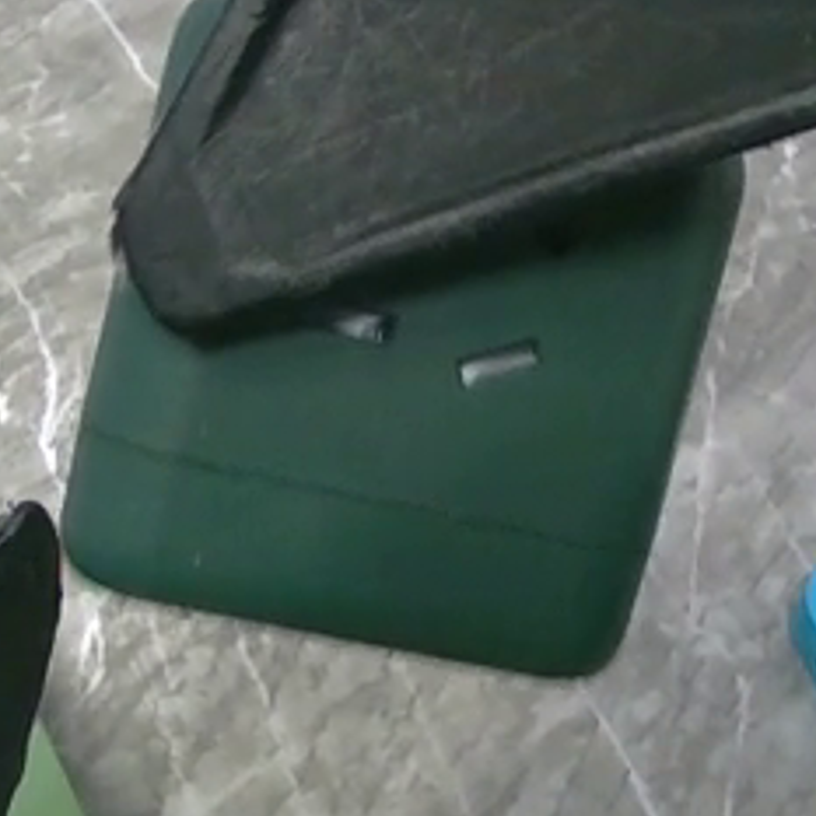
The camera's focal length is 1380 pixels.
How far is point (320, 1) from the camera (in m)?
0.112
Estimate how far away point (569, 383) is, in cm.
12.4
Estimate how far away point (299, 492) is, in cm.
12.2
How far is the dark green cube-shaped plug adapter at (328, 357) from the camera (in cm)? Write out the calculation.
Real size ≈ 5.2 cm
Opposite edges: (106, 313), (676, 428)
Size in pixels = √((676 − 106)² + (428 − 313)²) = 581 px
Distance = focal length × real size / size in pixels = 1380 × 5.2 / 581 = 12.4 cm
